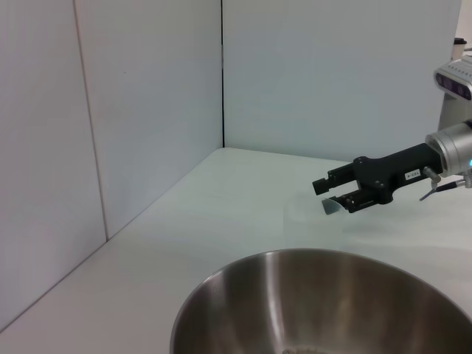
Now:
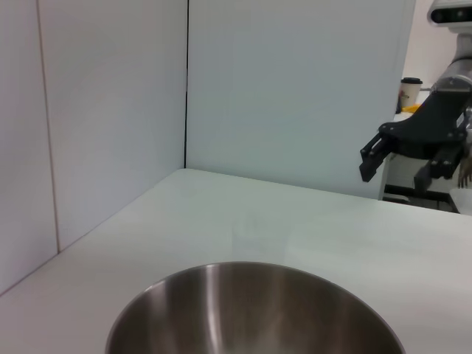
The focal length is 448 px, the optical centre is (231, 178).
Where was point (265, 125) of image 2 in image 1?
[308, 98]
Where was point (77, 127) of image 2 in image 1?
[118, 111]
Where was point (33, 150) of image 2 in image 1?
[76, 138]
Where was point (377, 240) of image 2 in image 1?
[437, 216]
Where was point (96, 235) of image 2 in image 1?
[142, 221]
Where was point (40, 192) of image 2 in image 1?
[86, 180]
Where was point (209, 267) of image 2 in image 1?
[268, 255]
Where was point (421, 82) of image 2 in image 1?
[465, 42]
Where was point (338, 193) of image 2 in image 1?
hidden
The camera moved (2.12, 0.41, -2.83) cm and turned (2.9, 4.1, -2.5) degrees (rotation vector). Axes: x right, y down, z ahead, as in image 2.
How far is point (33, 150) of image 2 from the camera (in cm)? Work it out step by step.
Match in image 1: (76, 138)
Lens distortion: small
Without the rotation = (76, 138) rotated by (-2.9, -4.1, 2.5) degrees = (41, 152)
Shift in x = 41 - 33 = 8 px, too small to triangulate
Depth ~ 51.7 cm
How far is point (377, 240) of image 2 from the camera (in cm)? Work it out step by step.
Match in image 1: (437, 216)
Lens distortion: small
Without the rotation = (437, 216) rotated by (-2.9, -4.1, 2.5) degrees = (398, 246)
Shift in x = 398 - 377 = 21 px
Pixels from centre = 398 - 231 = 167 px
Depth = (focal length * move right - pixels from centre * move ahead) / shift = (448 * 2.12 - 167 * (-2.83)) / 21 = (949.76 - (-472.61)) / 21 = 1422.37 / 21 = 67.7 cm
